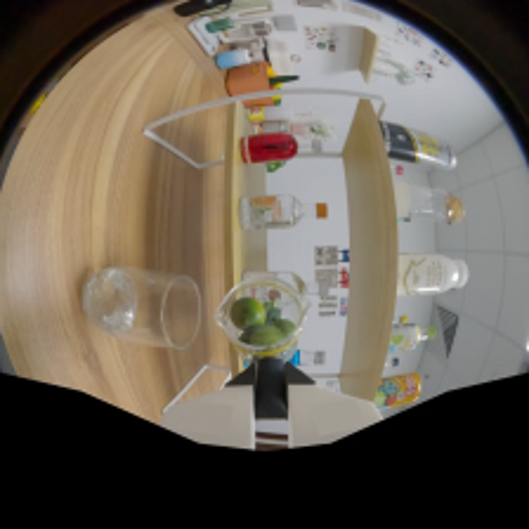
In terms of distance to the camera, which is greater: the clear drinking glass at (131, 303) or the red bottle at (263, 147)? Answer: The more distant is the red bottle.
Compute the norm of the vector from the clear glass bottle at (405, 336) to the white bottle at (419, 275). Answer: Looks like 7.8 cm.
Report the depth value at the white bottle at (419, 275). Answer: About 18.6 cm from the camera.
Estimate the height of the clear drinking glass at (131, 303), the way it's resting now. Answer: It's 13.6 cm tall.
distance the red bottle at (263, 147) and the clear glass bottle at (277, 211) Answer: Best guess: 8.4 cm.
